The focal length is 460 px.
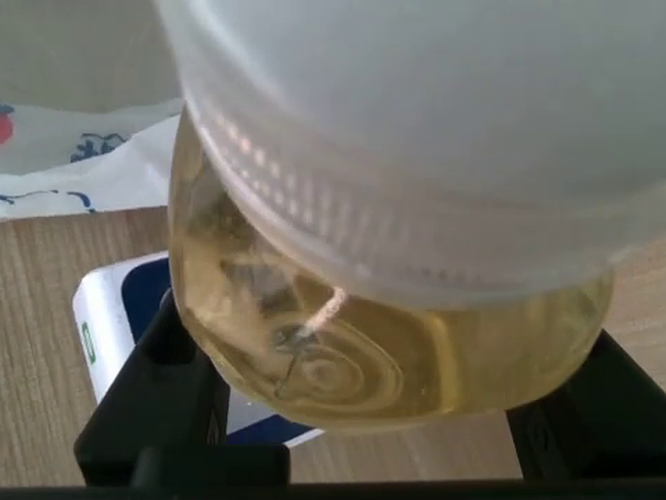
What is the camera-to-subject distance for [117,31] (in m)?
0.253

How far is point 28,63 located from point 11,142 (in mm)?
50

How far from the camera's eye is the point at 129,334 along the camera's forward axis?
158mm

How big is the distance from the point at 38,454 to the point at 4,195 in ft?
0.355

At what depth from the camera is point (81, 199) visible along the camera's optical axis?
0.493 feet

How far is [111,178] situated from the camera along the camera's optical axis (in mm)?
151

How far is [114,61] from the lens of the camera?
0.811 feet

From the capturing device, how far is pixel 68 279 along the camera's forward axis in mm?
203

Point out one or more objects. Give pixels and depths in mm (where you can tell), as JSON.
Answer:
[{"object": "scanner", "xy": [128, 334], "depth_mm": 158}, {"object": "bottle", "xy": [398, 320]}]

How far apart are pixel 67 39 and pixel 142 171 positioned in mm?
141

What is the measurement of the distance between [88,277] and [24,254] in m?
0.056

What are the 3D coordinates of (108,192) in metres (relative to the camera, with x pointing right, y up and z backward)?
(-0.077, 0.020, -0.154)

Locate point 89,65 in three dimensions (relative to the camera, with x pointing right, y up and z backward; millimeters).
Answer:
(-131, 100, -239)

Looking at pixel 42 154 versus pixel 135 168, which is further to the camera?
pixel 42 154

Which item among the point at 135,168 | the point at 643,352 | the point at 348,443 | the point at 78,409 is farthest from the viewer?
the point at 643,352

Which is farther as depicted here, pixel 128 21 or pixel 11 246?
pixel 128 21

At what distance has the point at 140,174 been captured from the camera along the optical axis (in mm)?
155

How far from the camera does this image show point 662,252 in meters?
0.335
